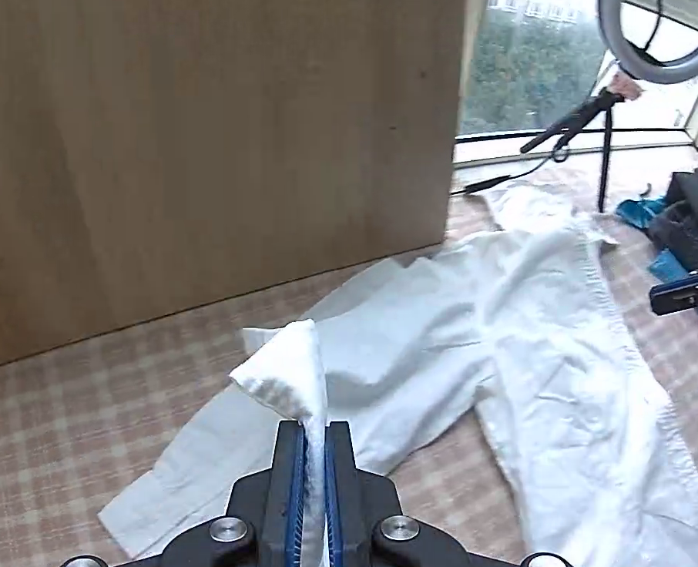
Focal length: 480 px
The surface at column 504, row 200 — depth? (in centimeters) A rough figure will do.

60

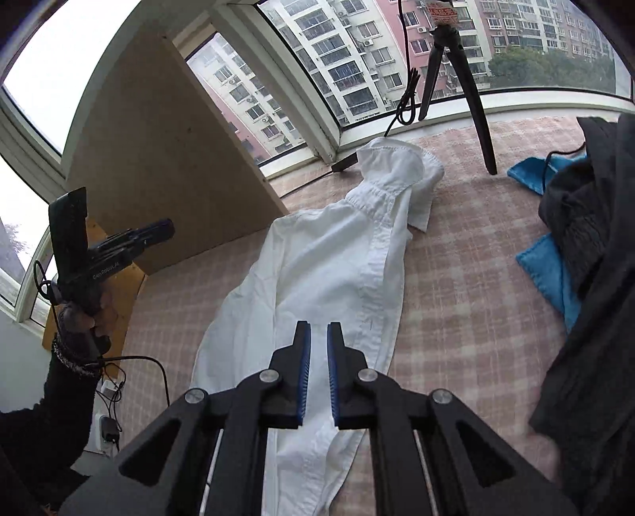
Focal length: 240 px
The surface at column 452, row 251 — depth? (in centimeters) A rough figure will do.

24

